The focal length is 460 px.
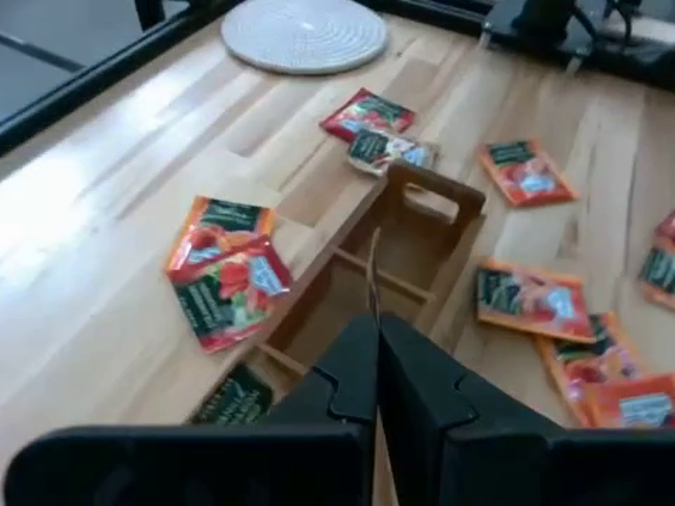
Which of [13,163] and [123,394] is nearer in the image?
[123,394]

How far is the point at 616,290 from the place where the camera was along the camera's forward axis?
0.334 meters

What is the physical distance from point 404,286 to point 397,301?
1.3 centimetres

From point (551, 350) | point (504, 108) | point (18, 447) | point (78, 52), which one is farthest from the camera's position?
point (78, 52)

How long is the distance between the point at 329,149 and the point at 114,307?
0.226 meters

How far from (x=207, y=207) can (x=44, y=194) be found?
13.6 centimetres

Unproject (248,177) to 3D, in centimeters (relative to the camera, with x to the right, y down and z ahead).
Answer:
(-7.6, -6.4, 39.2)

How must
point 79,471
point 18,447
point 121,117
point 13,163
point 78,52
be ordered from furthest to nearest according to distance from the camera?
point 78,52 → point 121,117 → point 13,163 → point 18,447 → point 79,471

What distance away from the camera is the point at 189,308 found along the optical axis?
299 mm

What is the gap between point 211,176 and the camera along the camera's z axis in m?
0.391

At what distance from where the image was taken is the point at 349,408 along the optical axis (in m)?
0.061

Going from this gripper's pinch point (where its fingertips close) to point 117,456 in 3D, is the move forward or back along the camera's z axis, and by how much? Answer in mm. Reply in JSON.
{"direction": "back", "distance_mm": 75}

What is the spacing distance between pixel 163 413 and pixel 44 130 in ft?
1.019

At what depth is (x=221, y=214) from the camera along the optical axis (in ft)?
1.170

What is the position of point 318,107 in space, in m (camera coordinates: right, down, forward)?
(-0.019, -0.147, 0.463)

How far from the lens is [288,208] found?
37.1 centimetres

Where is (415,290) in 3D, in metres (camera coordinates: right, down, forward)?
(0.046, 0.022, 0.267)

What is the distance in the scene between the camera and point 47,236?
1.123 feet

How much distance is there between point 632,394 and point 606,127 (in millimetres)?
306

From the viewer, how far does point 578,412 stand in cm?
26.9

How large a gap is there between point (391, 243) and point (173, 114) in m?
0.261

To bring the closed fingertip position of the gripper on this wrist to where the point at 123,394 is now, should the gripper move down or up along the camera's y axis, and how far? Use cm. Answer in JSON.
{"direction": "down", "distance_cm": 6.4}

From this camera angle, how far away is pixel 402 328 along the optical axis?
9.5 centimetres

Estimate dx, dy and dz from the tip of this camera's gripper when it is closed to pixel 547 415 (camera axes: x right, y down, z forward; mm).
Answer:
(117, 78, 163)

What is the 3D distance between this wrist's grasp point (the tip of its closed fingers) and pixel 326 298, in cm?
19.4

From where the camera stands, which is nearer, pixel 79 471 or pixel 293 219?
pixel 79 471

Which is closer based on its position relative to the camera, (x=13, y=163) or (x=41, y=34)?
(x=13, y=163)
